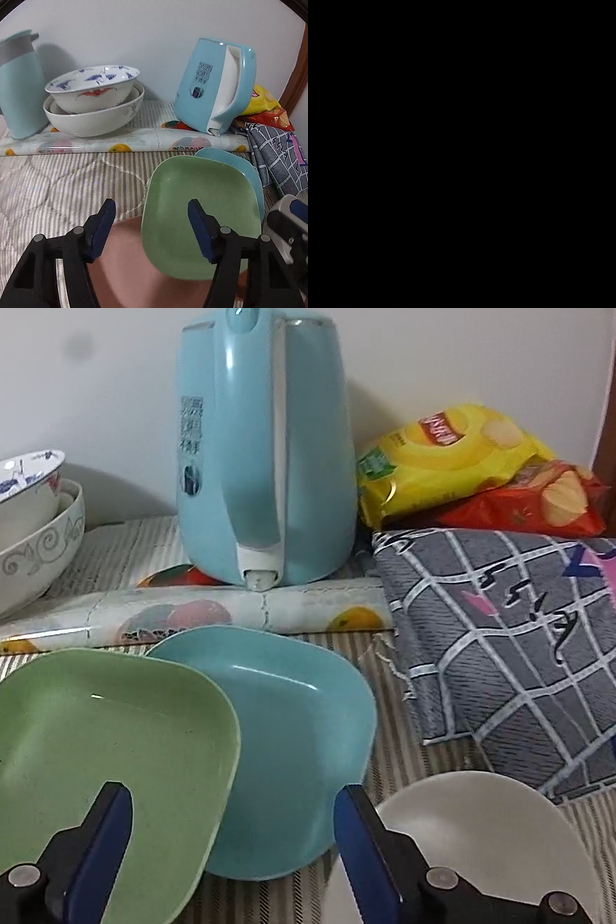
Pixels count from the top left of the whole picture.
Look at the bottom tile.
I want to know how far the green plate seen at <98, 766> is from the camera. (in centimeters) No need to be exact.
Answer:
18
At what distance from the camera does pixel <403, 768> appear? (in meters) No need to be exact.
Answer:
0.23
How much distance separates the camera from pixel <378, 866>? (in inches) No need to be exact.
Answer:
3
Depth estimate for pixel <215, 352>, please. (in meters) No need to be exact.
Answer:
0.20
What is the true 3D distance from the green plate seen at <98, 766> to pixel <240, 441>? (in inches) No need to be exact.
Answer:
7
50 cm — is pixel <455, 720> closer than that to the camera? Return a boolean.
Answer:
true
